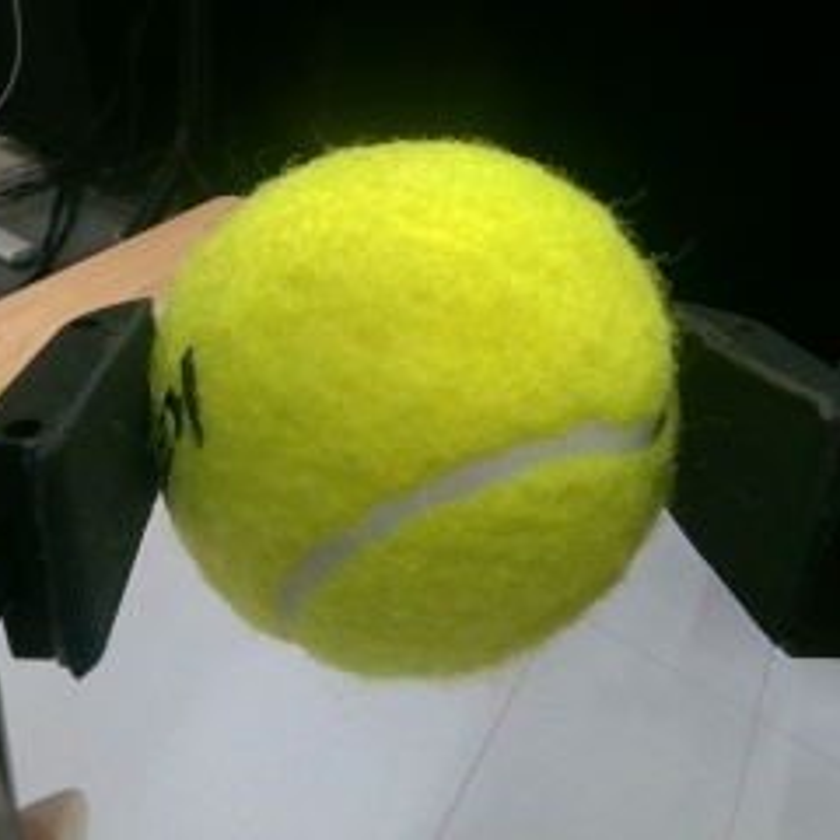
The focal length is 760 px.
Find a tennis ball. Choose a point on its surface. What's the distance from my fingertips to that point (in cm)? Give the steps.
Where the fingertips would meet: at (389, 387), depth ≈ 10.8 cm
Tennis ball: at (414, 365), depth ≈ 7.7 cm
Ahead = object depth - fingertip depth = 7.7 - 10.8 = -3.1 cm
Right of the fingertips ≈ 0.1 cm
Down from the fingertips ≈ -0.1 cm
Straight-line distance = √(ahead² + right² + down²) = √((-3.1)² + 0.1² + (-0.1)²) = 3.1 cm
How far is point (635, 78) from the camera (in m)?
1.004
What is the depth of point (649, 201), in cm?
106.6
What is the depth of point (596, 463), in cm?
8.1
